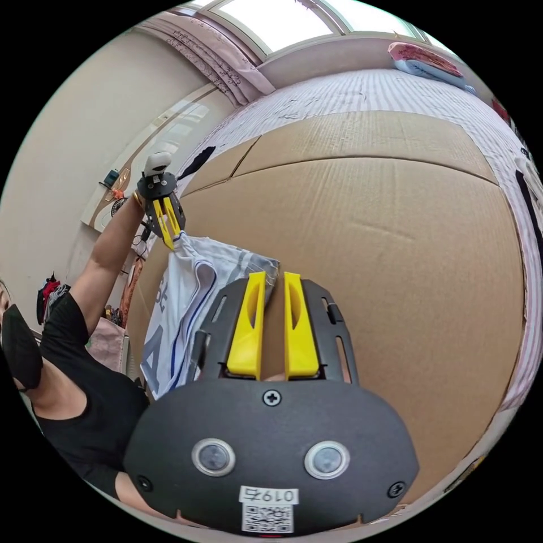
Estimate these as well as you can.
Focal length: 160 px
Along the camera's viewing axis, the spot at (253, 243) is 34.0 cm out.
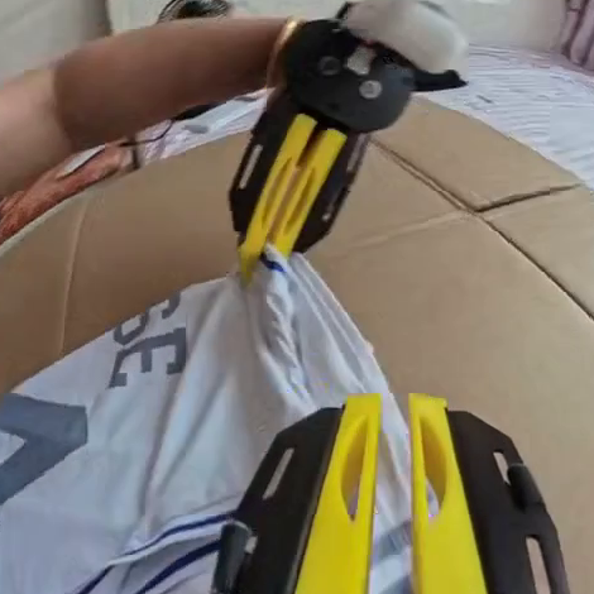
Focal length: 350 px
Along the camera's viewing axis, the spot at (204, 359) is 37.3 cm out.
